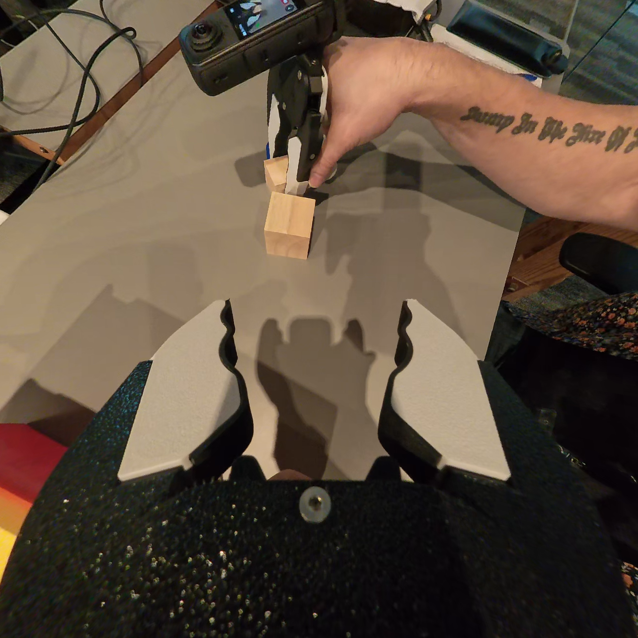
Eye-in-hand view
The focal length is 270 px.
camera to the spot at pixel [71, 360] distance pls 0.278 m
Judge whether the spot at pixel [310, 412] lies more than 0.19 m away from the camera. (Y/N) Y
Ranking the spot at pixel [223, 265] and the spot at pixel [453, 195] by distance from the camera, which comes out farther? the spot at pixel [453, 195]
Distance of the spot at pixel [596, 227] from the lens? 0.757 m
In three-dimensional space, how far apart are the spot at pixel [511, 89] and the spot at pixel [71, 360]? 0.486 m
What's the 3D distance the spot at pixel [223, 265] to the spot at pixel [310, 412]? 0.201 m
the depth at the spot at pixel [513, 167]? 0.261 m
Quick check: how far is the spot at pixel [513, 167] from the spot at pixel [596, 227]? 0.783 m
